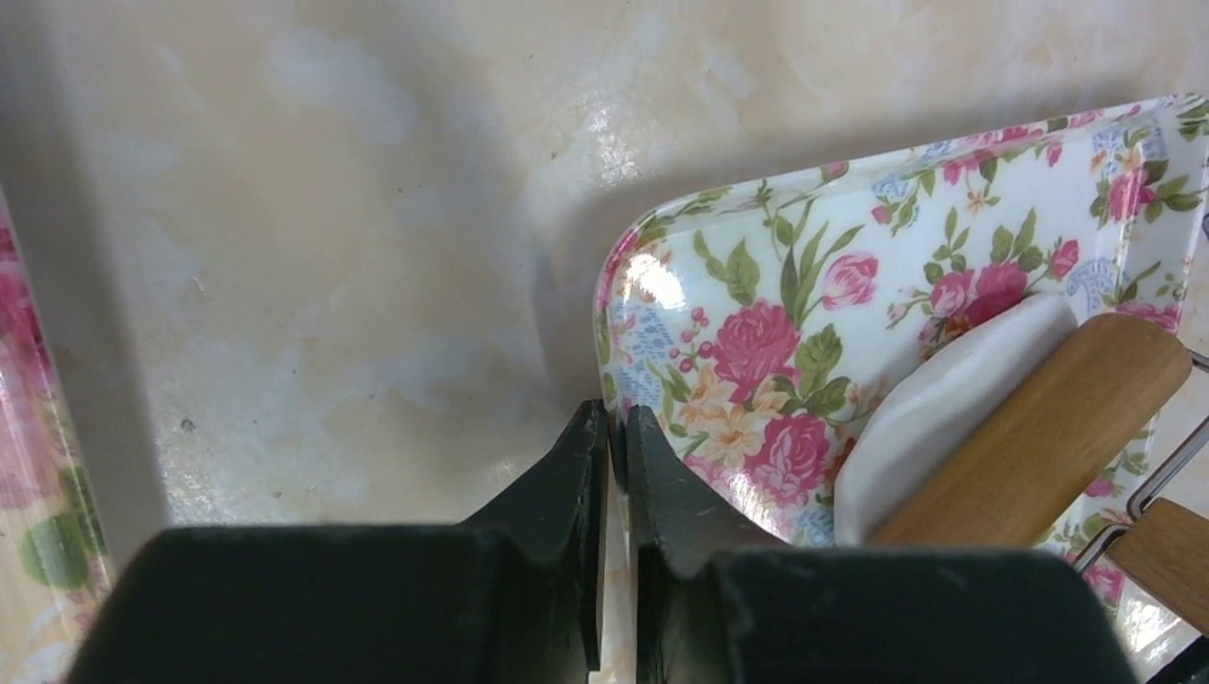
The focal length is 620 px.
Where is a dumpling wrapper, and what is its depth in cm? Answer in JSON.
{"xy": [945, 398], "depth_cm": 18.0}
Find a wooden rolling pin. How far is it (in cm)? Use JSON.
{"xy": [1064, 423], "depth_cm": 17.3}
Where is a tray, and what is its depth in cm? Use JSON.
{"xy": [794, 281], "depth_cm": 16.1}
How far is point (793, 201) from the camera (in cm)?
15.3
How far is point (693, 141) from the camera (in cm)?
14.2
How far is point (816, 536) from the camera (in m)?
0.193
